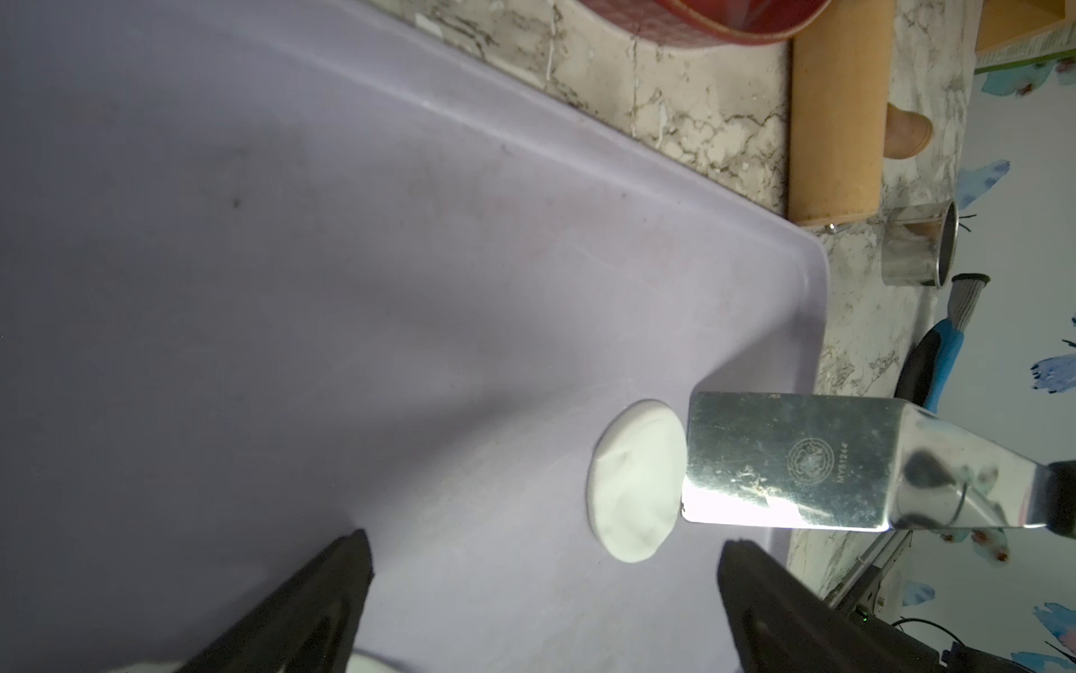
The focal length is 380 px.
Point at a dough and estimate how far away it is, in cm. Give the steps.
Pixel: (640, 454)
Opposite edges: (624, 561), (648, 400)
Size in pixels = √((648 − 624)² + (561 − 400)²) = 163 px
Real size ≈ 6.5 cm
Depth = focal length × real size / size in pixels = 380 × 6.5 / 163 = 15.2 cm
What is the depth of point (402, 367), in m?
0.100
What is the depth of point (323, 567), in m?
0.082
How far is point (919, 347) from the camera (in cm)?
42.7
